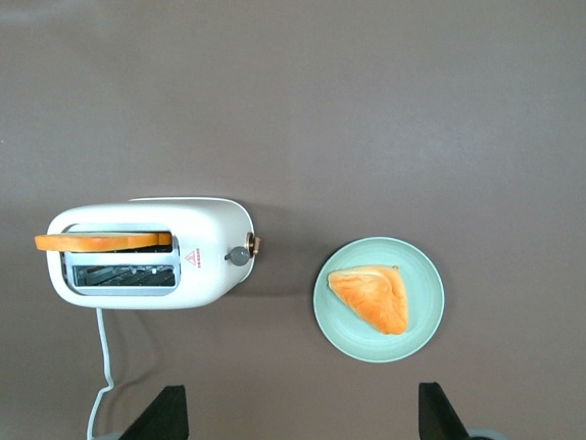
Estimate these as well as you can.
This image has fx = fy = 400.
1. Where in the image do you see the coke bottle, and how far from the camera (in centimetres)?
I don't see the coke bottle anywhere in the frame.
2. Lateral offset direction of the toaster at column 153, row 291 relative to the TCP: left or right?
left
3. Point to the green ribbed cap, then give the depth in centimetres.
This image doesn't seem to have a green ribbed cap in it.
